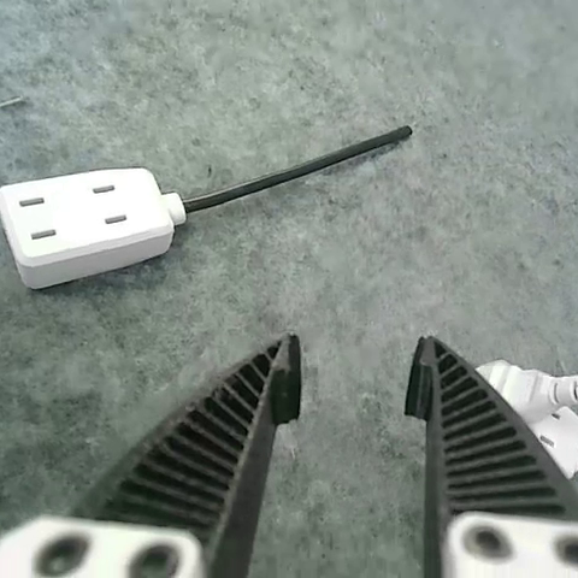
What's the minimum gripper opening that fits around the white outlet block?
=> ~3.4 cm
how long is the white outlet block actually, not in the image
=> ~5.8 cm
